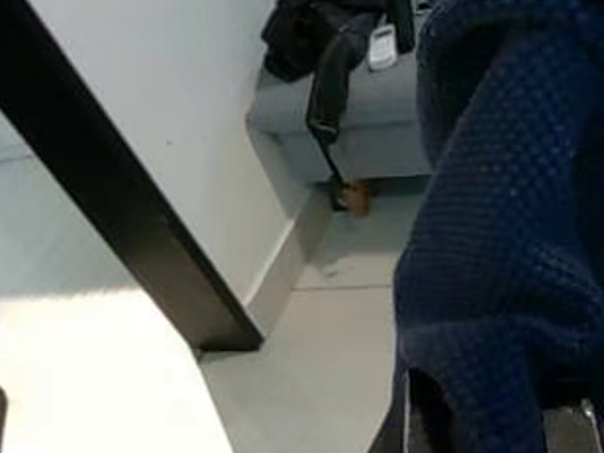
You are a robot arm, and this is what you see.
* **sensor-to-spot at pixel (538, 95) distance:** 8 centimeters.
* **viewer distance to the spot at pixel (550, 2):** 8 centimeters.
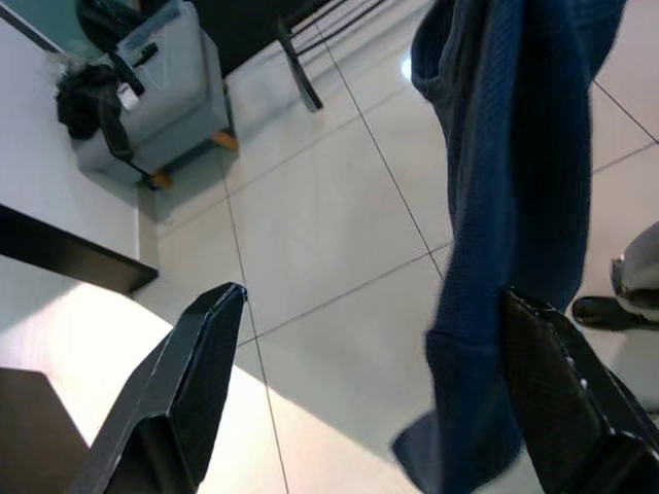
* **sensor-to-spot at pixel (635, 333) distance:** 83 centimeters.
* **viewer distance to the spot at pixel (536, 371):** 8 centimeters.
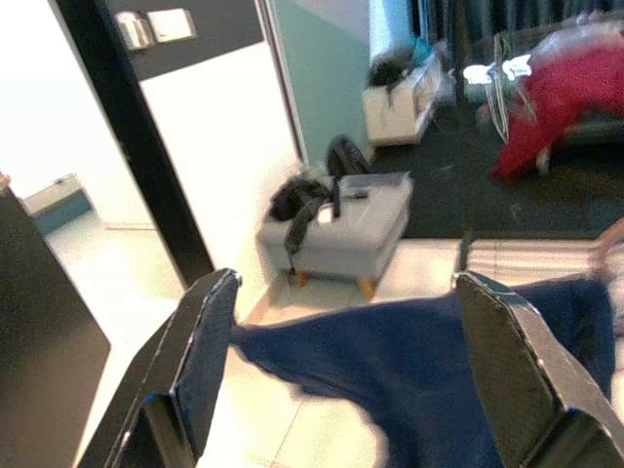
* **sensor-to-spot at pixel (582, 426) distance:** 6 centimeters.
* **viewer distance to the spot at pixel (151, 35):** 100 centimeters.
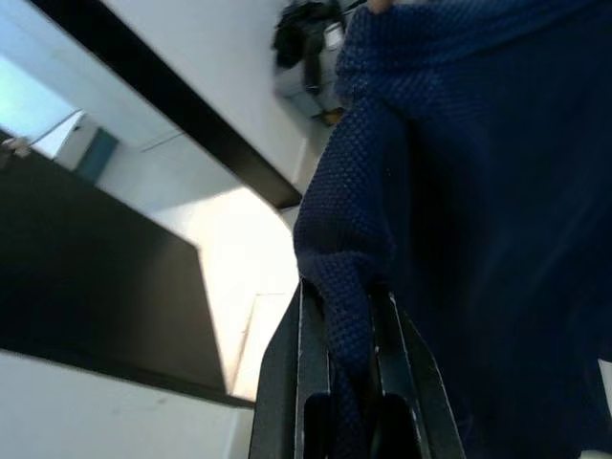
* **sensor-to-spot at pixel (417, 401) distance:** 7 centimeters.
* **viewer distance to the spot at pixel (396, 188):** 9 centimeters.
